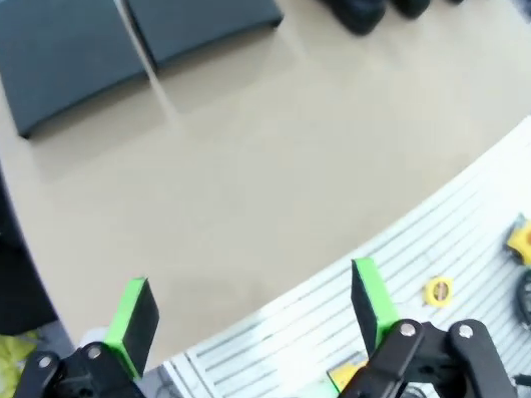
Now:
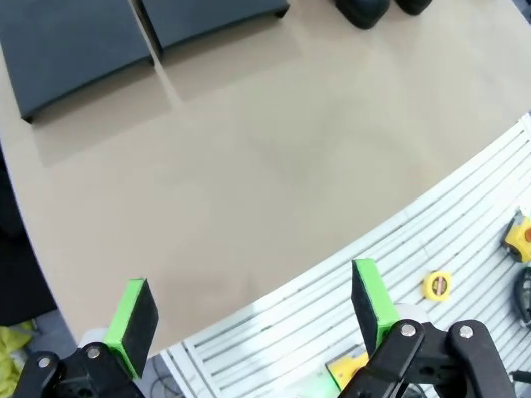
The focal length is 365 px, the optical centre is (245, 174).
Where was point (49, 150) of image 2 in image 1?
[47, 166]
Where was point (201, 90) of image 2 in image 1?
[197, 103]
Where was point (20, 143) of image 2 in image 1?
[18, 159]
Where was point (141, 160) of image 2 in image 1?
[139, 175]
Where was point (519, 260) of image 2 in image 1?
[521, 263]
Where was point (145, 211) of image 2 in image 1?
[144, 225]
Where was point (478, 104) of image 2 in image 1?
[477, 108]
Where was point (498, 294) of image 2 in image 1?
[500, 298]
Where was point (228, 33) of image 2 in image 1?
[224, 44]
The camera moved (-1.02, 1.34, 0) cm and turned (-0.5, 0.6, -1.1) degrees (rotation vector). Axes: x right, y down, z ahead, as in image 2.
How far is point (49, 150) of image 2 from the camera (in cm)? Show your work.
In image 1: (47, 166)
Lens distortion: too large to triangulate
Depth by eye ~ 50.6 cm
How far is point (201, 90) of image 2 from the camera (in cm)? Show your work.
In image 1: (197, 103)
Lens distortion: small
Without the rotation = (197, 103) rotated by (0.5, -0.6, 1.1) degrees = (194, 99)
Shift in y = 99 - 90 = 9 px, too small to triangulate
Depth by eye ~ 55.3 cm
